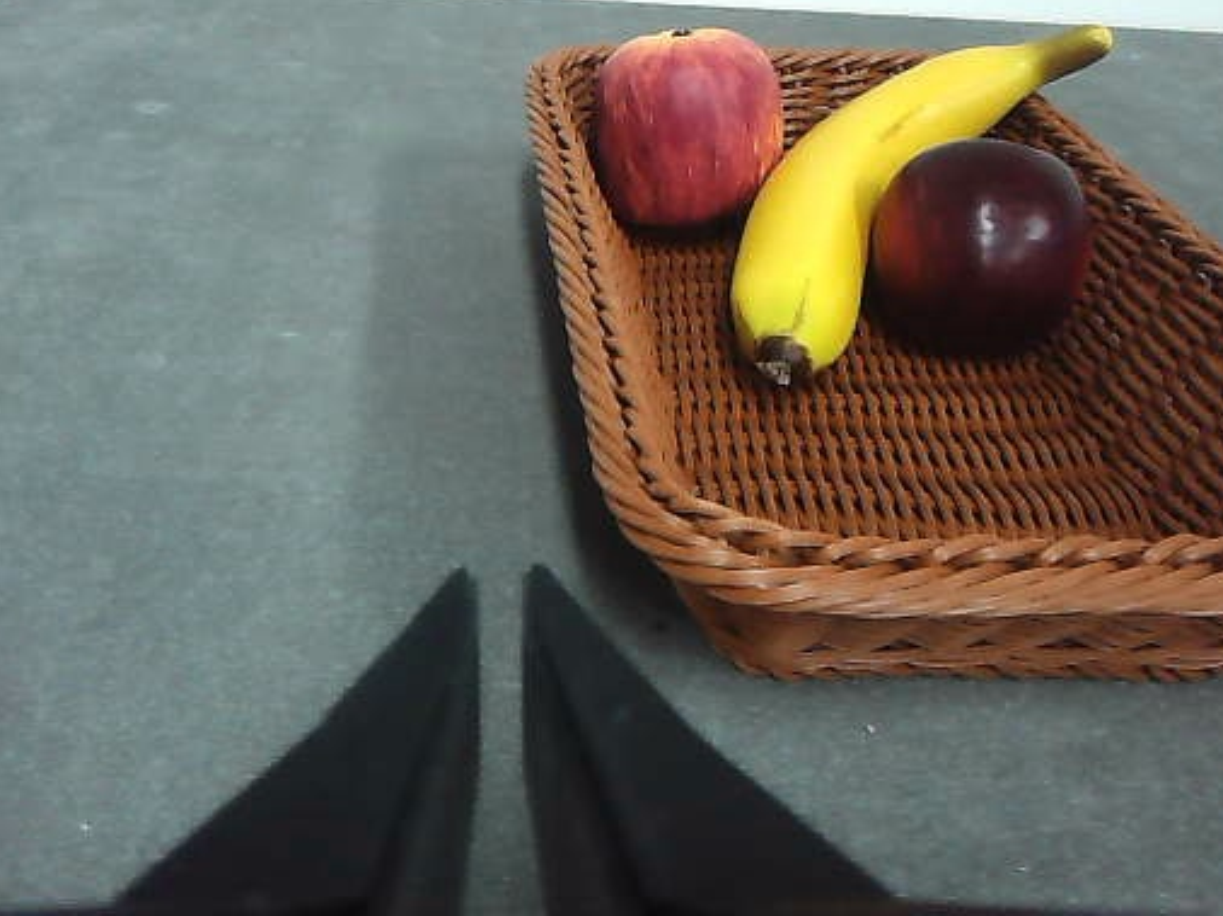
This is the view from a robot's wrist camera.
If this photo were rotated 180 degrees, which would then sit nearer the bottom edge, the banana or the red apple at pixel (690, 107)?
The red apple

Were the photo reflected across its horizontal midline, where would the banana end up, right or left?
Right

